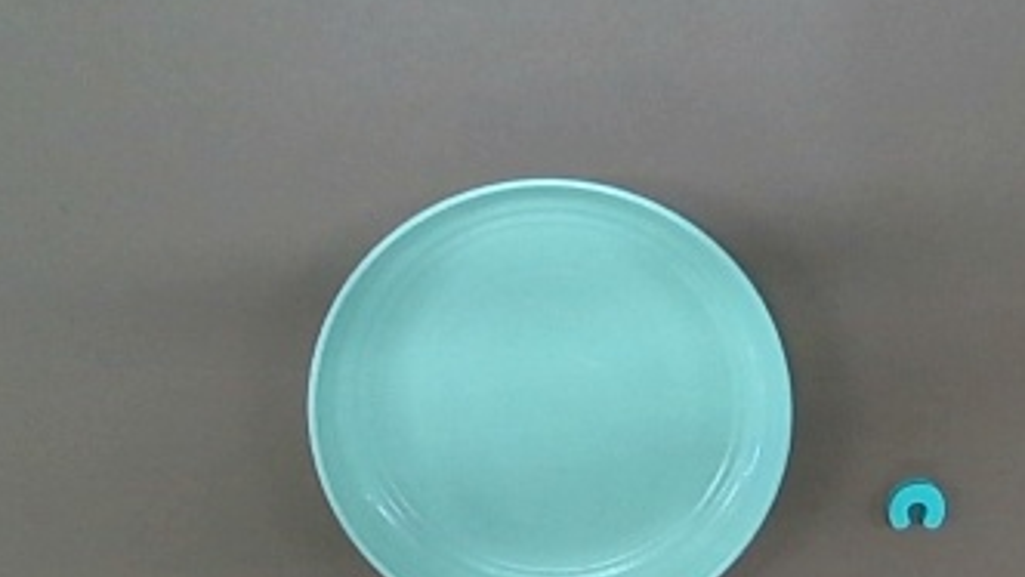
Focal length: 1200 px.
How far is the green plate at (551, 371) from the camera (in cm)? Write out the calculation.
Real size ≈ 19.5 cm
Edges: (310, 408), (788, 408)
Size in the image = 788 − 310 = 478 px
Depth = focal length × real size ÷ size in the image = 1200 × 19.5 ÷ 478 = 49.0 cm
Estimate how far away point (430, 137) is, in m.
0.483
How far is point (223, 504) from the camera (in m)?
0.520
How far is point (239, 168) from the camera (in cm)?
48.4
